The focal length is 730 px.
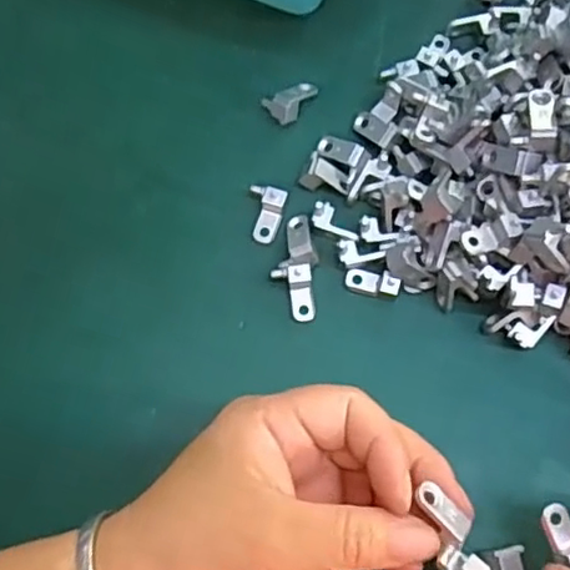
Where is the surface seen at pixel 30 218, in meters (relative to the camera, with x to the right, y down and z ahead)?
(-0.113, -0.029, 0.330)

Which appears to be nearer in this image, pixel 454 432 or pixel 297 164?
pixel 454 432

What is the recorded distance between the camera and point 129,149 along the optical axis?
33.9 cm

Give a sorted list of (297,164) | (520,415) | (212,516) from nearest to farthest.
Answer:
(212,516), (520,415), (297,164)

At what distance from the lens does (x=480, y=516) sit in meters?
0.289

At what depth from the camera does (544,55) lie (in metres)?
0.302

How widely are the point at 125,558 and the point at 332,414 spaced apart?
0.266 feet

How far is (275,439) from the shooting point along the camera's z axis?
245 mm

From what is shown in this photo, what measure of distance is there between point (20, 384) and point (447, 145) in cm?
20.7

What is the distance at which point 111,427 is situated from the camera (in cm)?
30.4

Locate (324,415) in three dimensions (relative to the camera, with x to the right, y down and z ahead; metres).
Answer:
(0.014, 0.045, 0.246)

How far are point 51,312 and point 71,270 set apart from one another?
0.067 feet

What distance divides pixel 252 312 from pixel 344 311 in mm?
40

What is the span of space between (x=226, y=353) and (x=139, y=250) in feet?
0.198

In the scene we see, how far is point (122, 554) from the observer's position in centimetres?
23.2

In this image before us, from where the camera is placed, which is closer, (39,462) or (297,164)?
(39,462)

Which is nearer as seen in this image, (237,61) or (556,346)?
(556,346)

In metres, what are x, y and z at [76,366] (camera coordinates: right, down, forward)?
(-0.087, 0.034, 0.308)

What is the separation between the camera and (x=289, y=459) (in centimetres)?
24.8

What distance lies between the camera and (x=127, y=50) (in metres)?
0.356

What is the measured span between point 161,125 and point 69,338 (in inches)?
4.23

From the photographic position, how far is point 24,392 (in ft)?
1.008

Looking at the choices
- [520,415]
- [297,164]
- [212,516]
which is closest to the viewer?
[212,516]
